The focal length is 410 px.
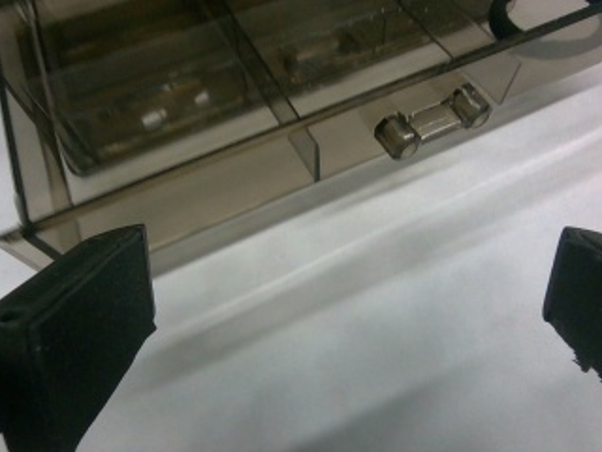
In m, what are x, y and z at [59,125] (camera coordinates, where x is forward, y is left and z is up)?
(0.157, 0.092, 0.038)

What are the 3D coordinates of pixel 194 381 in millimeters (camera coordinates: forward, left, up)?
(130, 34, -49)

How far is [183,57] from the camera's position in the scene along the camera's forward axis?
0.530 ft

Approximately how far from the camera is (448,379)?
12.4cm

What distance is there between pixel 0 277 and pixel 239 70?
0.124m

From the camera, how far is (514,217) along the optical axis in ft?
0.498

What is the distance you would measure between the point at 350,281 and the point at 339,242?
1.7cm

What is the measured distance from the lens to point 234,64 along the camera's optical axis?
0.171 meters

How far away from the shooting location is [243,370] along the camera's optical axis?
0.429ft

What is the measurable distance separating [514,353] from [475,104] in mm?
78

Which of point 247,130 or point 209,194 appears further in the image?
point 247,130

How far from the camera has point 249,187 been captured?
119mm

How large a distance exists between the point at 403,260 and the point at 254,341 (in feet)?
0.194

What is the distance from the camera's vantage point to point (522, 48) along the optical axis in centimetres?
11.8

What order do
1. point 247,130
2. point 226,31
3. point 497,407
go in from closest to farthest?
point 497,407, point 226,31, point 247,130

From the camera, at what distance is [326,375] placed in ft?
0.419

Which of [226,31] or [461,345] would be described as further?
[226,31]
